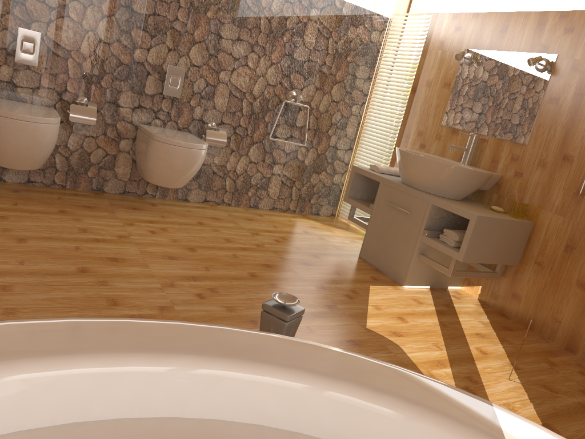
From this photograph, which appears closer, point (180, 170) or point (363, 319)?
point (363, 319)

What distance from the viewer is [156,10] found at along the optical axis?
3236 mm

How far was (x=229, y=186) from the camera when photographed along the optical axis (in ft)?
12.7

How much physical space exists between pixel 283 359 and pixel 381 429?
11 cm

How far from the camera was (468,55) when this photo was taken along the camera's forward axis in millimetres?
3400

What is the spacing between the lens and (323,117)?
4090 mm

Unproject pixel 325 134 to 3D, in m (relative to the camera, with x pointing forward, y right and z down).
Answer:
(4.15, 0.27, -0.70)

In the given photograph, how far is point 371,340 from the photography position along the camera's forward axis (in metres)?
2.22

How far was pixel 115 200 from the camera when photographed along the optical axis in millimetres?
3349

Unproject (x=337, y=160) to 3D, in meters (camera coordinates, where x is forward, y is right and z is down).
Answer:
(4.29, 0.38, -0.50)

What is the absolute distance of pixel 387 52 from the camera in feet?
13.6

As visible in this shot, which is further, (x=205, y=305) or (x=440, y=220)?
(x=440, y=220)

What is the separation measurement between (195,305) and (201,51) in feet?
6.61

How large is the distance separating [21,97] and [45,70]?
22cm

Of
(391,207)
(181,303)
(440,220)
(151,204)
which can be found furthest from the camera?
(151,204)

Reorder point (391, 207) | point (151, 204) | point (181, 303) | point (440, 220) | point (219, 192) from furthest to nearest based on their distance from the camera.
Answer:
point (219, 192), point (151, 204), point (391, 207), point (440, 220), point (181, 303)

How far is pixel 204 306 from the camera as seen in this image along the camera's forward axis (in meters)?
2.15

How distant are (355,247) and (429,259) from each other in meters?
0.82

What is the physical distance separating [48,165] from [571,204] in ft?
10.2

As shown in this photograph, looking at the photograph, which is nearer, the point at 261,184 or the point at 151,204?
the point at 151,204

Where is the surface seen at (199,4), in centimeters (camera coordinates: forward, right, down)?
(335, -61, -142)

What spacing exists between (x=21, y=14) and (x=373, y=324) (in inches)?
103

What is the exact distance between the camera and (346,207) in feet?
14.5
